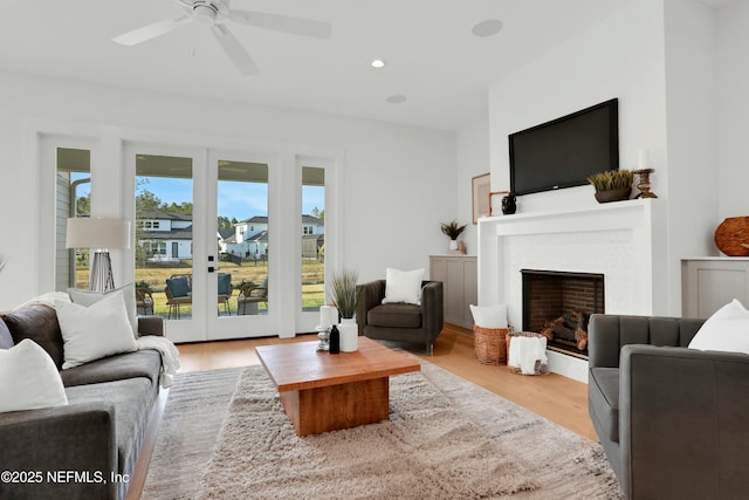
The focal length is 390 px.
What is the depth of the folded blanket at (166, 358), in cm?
255.1
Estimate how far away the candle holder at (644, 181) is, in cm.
272.9
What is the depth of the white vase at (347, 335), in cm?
263.9
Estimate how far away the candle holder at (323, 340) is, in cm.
268.2
